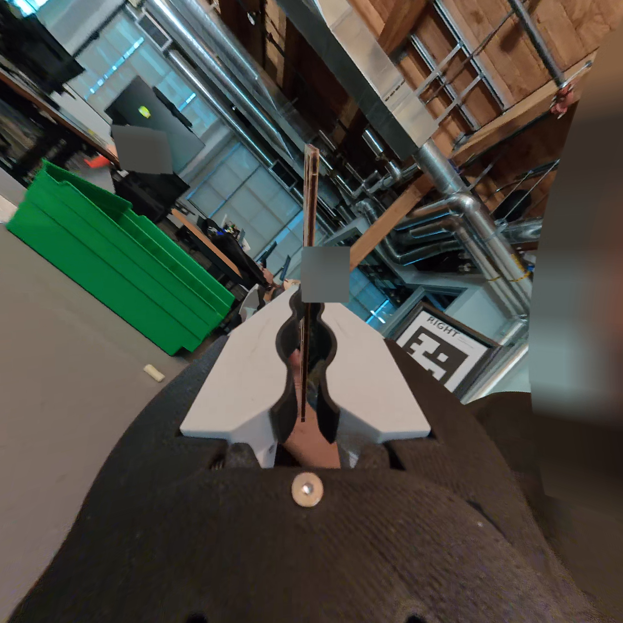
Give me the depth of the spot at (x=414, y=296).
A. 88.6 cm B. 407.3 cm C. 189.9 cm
B. 407.3 cm
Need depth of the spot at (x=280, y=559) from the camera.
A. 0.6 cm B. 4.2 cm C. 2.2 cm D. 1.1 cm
B. 4.2 cm
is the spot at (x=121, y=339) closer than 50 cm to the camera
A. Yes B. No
A. Yes
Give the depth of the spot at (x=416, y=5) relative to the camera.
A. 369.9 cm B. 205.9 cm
B. 205.9 cm
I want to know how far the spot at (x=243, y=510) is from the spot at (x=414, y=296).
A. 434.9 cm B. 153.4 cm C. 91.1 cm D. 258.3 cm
A. 434.9 cm
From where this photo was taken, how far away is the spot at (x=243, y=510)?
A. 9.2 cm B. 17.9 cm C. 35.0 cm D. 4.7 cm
D. 4.7 cm
